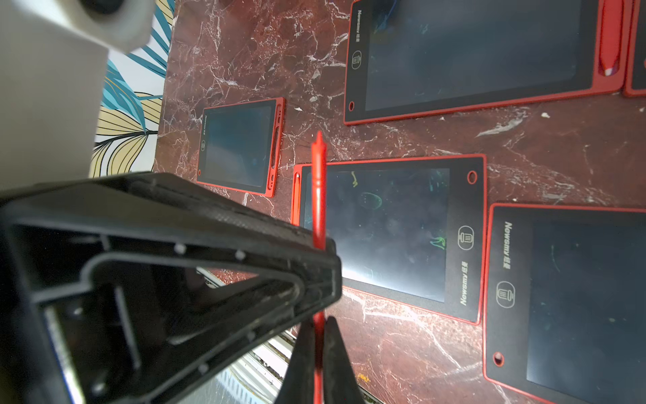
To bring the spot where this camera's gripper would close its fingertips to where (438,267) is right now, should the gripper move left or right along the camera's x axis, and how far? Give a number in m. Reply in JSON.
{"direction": "right", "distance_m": 0.117}

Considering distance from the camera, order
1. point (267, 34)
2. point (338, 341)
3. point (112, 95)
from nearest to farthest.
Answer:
point (338, 341)
point (267, 34)
point (112, 95)

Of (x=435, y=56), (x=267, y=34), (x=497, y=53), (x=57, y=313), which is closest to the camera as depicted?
(x=57, y=313)

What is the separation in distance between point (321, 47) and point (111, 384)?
0.35 m

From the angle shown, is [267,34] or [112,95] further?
[112,95]

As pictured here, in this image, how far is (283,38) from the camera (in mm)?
352

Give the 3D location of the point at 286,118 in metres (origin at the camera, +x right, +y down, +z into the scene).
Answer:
(-0.046, -0.114, 0.343)

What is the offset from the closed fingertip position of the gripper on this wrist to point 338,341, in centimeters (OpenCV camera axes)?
(0.7, -0.5, -1.7)

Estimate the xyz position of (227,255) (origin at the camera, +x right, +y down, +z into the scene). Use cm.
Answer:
(-2.6, 1.5, 6.5)

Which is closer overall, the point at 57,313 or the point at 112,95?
the point at 57,313

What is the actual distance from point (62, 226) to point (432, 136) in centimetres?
26.0

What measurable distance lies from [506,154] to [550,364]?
159 millimetres

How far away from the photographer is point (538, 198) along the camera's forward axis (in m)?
0.19

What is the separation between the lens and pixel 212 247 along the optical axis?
63 millimetres

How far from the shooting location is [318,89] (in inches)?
12.29

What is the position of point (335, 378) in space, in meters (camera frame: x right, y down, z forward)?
(0.005, 0.047, 0.063)

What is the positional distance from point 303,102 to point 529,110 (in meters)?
0.25

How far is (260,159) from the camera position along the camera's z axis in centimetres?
36.6

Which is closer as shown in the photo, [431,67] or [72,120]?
[72,120]

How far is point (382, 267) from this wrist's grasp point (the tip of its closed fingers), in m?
0.17

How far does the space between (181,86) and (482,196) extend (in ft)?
2.03

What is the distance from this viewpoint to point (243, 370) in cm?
36.7

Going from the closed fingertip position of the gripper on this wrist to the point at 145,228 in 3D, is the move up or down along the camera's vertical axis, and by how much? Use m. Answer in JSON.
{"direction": "up", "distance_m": 0.044}

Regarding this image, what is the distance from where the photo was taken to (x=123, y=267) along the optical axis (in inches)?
2.40

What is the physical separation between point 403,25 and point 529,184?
0.20 m

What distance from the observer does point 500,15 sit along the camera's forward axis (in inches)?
7.93

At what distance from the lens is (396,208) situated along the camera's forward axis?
24.5cm
